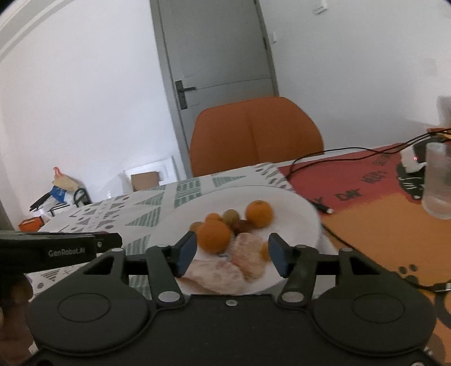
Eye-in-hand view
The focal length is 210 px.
Depth estimate for the small orange at x=259, y=211, please. No need to be exact.
About 273 millimeters.
how wide would u say the small orange at x=259, y=211 is
No need to be exact.
Maybe 37 millimeters.
